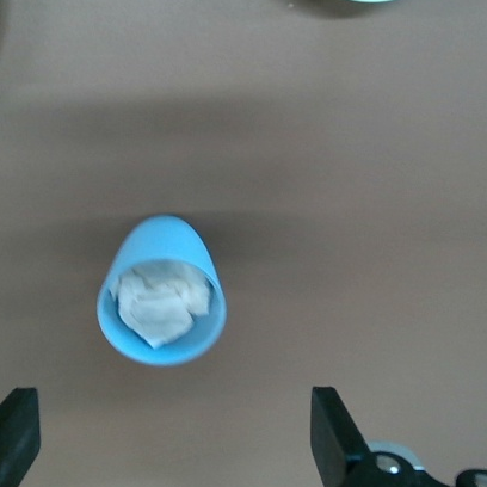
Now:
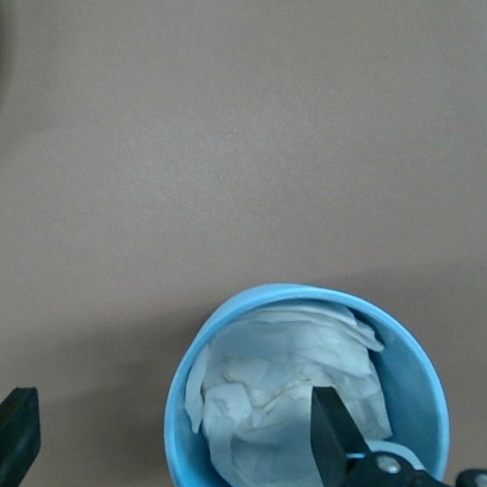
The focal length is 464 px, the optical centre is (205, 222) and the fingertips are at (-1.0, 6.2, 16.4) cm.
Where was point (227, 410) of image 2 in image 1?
[132, 290]
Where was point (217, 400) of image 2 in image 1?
[127, 284]
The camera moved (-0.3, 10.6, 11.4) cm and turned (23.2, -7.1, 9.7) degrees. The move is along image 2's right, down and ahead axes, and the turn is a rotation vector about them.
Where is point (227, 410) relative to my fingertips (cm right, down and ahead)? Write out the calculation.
Same point in image 1: (132, 290)
Lens distortion: small
With the camera's turn undone = (132, 290) rotated by (-23.2, 7.1, -9.7) degrees = (216, 513)
Parallax in y = 513 - 410 = 103 px
Pixels from centre = 513 - 222 = 291 px
Depth = (focal length · move down - pixels from centre · move ahead) / parallax = (464 · 10.6 - 291 · 11.4) / 103 = (4918.4 - 3317.4) / 103 = 1601 / 103 = 15.5 cm
Right of the camera = (x - centre x) · depth / focal length = (227 - 205) · 15.5 / 464 = 0.7 cm
Down from the camera = (y - centre y) · depth / focal length = (410 - 222) · 15.5 / 464 = 6.3 cm
From the fingertips = (right, down, depth) - fingertips = (0.7, 6.3, 15.5) - (-1.0, 6.2, 16.4) = (1.7, 0.1, -0.9) cm
Is that point where the fingertips would close? yes
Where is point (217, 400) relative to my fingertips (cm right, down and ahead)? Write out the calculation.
Same point in image 1: (127, 284)
Lens distortion: small
With the camera's turn undone = (127, 284) rotated by (-23.2, 7.1, -9.7) degrees = (209, 506)
Parallax in y = 506 - 400 = 106 px
Pixels from centre = 506 - 222 = 284 px
Depth = (focal length · move down - pixels from centre · move ahead) / parallax = (464 · 10.6 - 284 · 11.4) / 106 = (4918.4 - 3237.6) / 106 = 1680.8 / 106 = 15.9 cm
Right of the camera = (x - centre x) · depth / focal length = (217 - 205) · 15.9 / 464 = 0.4 cm
Down from the camera = (y - centre y) · depth / focal length = (400 - 222) · 15.9 / 464 = 6.1 cm
From the fingertips = (right, down, depth) - fingertips = (0.4, 6.1, 15.9) - (-1.0, 6.2, 16.4) = (1.4, -0.1, -0.5) cm
Is that point where the fingertips would close? yes
